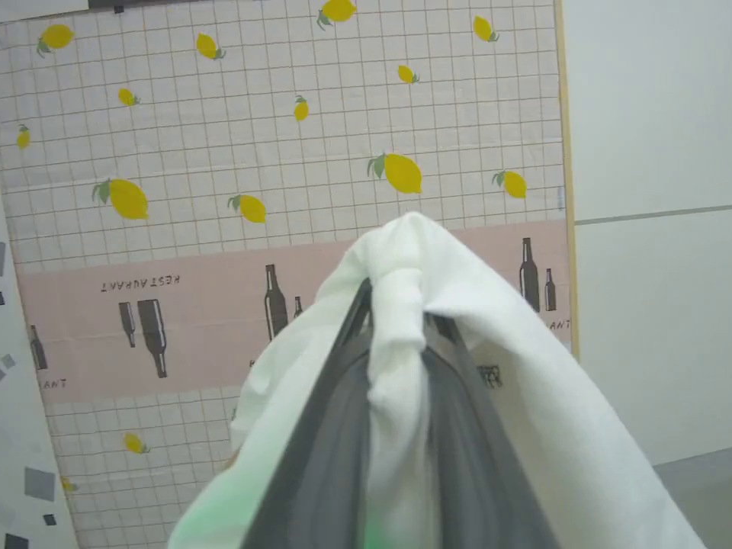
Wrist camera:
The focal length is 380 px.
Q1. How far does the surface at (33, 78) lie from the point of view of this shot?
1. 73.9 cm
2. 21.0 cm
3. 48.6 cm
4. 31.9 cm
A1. 1

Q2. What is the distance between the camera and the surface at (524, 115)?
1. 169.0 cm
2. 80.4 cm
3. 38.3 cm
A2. 2

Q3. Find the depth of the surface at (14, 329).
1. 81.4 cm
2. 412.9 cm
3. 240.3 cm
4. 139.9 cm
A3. 1

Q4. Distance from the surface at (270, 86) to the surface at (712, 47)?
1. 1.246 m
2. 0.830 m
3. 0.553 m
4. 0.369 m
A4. 1

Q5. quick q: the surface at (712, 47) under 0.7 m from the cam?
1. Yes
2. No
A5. 2

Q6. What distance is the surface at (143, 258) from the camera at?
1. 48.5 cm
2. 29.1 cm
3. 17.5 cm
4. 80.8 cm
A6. 4

